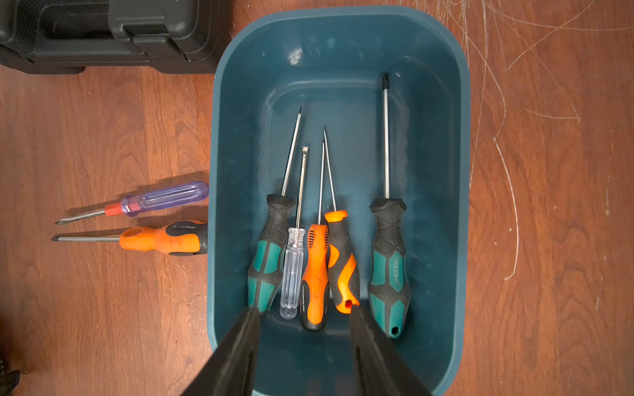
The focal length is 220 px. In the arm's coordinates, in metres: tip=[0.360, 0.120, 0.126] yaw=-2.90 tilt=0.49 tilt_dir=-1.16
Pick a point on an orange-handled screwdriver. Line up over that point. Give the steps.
Orange-handled screwdriver: pixel (181, 238)
Where the gripper would land: (320, 262)
Error right in the image ≈ -0.119 m
Error up in the image ≈ 0.018 m
Image right, in the arm's axes = (cos(yaw), sin(yaw)) = (cos(-2.90), sin(-2.90)) = (-0.971, -0.239)
Image up, in the arm's axes = (-sin(yaw), cos(yaw)) = (0.239, -0.971)
Move = error right * image right + error up * image up = -0.119 * (-0.971, -0.239) + 0.018 * (0.239, -0.971) = (0.120, 0.011) m
Target = tip + move = (0.360, 0.120) + (0.120, 0.011) = (0.480, 0.131) m
Length of the move = sqrt(0.120^2 + 0.011^2) = 0.121 m
Lined up before the move (within 0.02 m)? 0.121 >= 0.02, so no
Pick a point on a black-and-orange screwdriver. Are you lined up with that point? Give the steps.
Black-and-orange screwdriver: pixel (342, 263)
Where the gripper would land: (320, 262)
Error right in the image ≈ 0.019 m
Error up in the image ≈ 0.002 m
Image right, in the arm's axes = (cos(yaw), sin(yaw)) = (cos(-2.90), sin(-2.90)) = (-0.971, -0.239)
Image up, in the arm's axes = (-sin(yaw), cos(yaw)) = (0.239, -0.971)
Move = error right * image right + error up * image up = 0.019 * (-0.971, -0.239) + 0.002 * (0.239, -0.971) = (-0.018, -0.006) m
Target = tip + move = (0.360, 0.120) + (-0.018, -0.006) = (0.342, 0.114) m
Length of the move = sqrt((-0.018)^2 + (-0.006)^2) = 0.019 m
Lined up (within 0.02 m)? 0.019 < 0.02, so yes
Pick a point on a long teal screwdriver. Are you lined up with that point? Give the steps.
Long teal screwdriver: pixel (267, 264)
Where the gripper would land: (320, 262)
Error right in the image ≈ -0.043 m
Error up in the image ≈ -0.001 m
Image right, in the arm's axes = (cos(yaw), sin(yaw)) = (cos(-2.90), sin(-2.90)) = (-0.971, -0.239)
Image up, in the arm's axes = (-sin(yaw), cos(yaw)) = (0.239, -0.971)
Move = error right * image right + error up * image up = -0.043 * (-0.971, -0.239) + (-0.001) * (0.239, -0.971) = (0.042, 0.011) m
Target = tip + move = (0.360, 0.120) + (0.042, 0.011) = (0.402, 0.131) m
Length of the move = sqrt(0.042^2 + 0.011^2) = 0.043 m
Lined up (within 0.02 m)? 0.043 >= 0.02, so no
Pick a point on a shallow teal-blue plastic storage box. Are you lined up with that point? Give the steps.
Shallow teal-blue plastic storage box: pixel (311, 59)
Where the gripper would land: (320, 262)
Error right in the image ≈ -0.008 m
Error up in the image ≈ 0.157 m
Image right, in the arm's axes = (cos(yaw), sin(yaw)) = (cos(-2.90), sin(-2.90)) = (-0.971, -0.239)
Image up, in the arm's axes = (-sin(yaw), cos(yaw)) = (0.239, -0.971)
Move = error right * image right + error up * image up = -0.008 * (-0.971, -0.239) + 0.157 * (0.239, -0.971) = (0.045, -0.151) m
Target = tip + move = (0.360, 0.120) + (0.045, -0.151) = (0.405, -0.031) m
Length of the move = sqrt(0.045^2 + (-0.151)^2) = 0.158 m
Lined up (within 0.02 m)? 0.158 >= 0.02, so no
